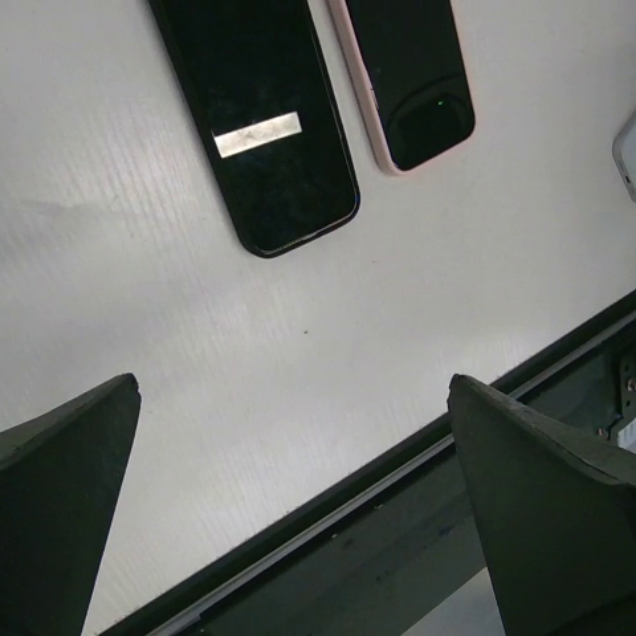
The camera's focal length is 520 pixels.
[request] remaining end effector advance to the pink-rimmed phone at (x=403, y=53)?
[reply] 8.7 in
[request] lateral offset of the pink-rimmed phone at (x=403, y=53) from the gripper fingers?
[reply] 2.4 in right
